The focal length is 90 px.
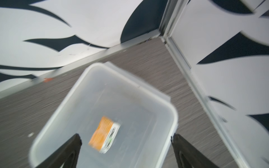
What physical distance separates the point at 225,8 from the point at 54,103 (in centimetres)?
42.6

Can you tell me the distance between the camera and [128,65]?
10.66 inches

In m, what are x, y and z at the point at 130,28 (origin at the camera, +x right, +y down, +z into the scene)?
(0.001, -0.142, 0.256)

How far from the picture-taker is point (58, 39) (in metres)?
0.21

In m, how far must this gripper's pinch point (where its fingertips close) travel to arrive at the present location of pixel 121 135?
0.13

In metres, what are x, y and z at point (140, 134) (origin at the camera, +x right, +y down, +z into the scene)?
(0.023, 0.104, 0.210)

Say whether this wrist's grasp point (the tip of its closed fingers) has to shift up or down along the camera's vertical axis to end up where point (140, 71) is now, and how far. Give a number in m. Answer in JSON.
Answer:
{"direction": "up", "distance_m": 0.086}

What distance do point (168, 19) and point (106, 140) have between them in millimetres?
317

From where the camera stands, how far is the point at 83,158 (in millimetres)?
199

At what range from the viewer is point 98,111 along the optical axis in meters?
0.23

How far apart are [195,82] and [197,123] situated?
0.10 meters

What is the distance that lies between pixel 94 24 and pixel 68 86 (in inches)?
6.42

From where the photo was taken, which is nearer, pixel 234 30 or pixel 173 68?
pixel 234 30

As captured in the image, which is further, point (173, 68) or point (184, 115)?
point (173, 68)

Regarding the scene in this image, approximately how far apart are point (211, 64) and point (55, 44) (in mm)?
386

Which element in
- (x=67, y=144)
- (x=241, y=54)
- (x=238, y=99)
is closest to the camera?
(x=67, y=144)

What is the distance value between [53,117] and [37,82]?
183 mm

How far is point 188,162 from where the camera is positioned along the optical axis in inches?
2.92

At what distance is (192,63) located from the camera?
0.924 ft

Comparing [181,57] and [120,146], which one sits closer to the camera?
[120,146]

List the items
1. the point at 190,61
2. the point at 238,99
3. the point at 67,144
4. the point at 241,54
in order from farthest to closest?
the point at 190,61 > the point at 238,99 > the point at 241,54 > the point at 67,144

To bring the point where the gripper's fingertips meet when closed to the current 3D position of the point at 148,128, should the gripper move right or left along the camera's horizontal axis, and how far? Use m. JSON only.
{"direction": "right", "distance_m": 0.041}

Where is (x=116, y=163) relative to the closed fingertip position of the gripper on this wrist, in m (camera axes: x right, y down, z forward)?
(-0.029, 0.100, 0.099)

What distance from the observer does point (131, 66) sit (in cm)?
26.9

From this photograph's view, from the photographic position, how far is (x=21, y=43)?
0.18 meters

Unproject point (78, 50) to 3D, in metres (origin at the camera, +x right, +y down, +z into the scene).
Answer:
(-0.138, -0.085, 0.250)

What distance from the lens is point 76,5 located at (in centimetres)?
16.9
